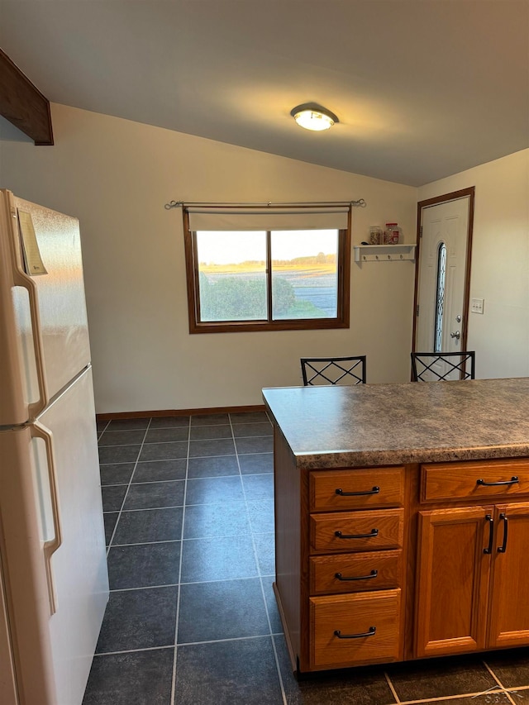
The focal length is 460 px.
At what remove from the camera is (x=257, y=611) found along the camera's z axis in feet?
6.52

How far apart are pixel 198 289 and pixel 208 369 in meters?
0.80

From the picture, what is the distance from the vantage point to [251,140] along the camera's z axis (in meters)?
4.04

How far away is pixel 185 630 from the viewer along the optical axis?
6.20 ft

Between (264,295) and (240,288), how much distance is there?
0.24 metres

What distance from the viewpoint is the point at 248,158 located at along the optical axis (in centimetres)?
432

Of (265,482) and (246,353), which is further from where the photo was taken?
(246,353)

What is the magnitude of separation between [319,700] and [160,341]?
344 cm

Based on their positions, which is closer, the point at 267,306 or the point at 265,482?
the point at 265,482

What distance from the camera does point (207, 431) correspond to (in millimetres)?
4215

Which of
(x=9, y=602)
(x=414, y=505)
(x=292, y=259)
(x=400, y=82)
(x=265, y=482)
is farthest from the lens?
(x=292, y=259)

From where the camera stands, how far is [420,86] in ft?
8.06

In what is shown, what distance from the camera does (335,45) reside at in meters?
2.18

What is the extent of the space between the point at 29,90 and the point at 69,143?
56cm

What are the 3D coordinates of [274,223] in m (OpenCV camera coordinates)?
(0.09, -1.24, 4.44)

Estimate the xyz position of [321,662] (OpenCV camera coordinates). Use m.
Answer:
(0.19, 1.04, 1.54)

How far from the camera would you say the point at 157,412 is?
4637 mm

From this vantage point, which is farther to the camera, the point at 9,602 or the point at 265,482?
the point at 265,482

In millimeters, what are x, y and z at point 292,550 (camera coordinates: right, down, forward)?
(99, 705, 1643)

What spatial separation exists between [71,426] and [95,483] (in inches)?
18.5

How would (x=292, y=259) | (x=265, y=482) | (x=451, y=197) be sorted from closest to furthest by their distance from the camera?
(x=265, y=482)
(x=451, y=197)
(x=292, y=259)

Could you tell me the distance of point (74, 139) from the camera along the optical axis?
408 centimetres

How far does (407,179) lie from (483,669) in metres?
3.91
